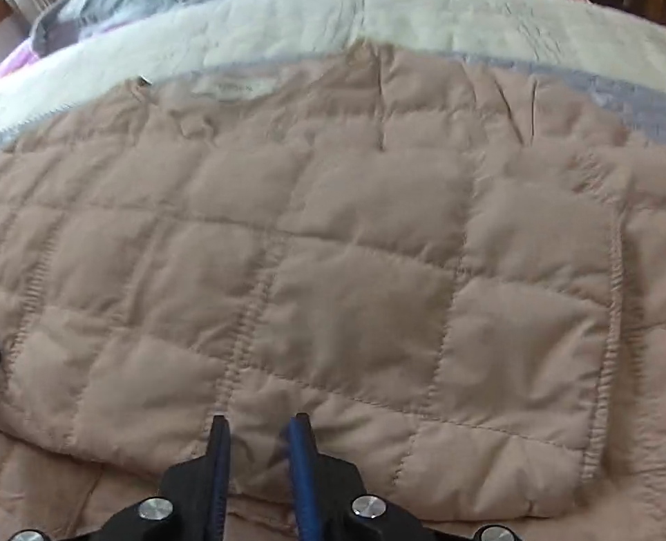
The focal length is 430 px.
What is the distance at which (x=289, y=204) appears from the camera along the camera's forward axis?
0.18 meters

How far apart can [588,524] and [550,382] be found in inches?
2.09

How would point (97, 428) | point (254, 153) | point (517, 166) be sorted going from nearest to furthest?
point (97, 428)
point (517, 166)
point (254, 153)

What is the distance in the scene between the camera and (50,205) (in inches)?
7.98

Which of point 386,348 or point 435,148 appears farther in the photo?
point 435,148

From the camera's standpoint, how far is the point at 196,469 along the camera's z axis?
87 mm

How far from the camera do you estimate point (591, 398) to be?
124 mm

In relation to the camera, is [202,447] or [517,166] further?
[517,166]

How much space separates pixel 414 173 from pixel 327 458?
126 mm

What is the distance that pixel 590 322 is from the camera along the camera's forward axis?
137 mm

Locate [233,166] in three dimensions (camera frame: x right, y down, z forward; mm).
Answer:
(-46, -51, 197)

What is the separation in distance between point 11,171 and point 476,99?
0.31m

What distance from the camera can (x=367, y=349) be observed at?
14.5cm

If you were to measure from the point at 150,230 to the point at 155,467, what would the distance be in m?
0.11

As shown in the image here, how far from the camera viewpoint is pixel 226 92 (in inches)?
11.04

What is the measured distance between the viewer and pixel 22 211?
0.20m

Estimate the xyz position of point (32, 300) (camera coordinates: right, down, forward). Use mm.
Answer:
(-149, 12, 173)

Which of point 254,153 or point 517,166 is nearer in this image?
point 517,166

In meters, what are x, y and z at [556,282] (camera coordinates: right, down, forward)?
(0.086, 0.002, 0.146)

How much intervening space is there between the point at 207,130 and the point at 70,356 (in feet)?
0.55

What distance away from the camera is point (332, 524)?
0.07 metres

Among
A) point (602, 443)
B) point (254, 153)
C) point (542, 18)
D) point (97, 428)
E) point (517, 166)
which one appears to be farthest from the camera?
point (542, 18)

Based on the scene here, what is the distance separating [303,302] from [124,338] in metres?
0.08
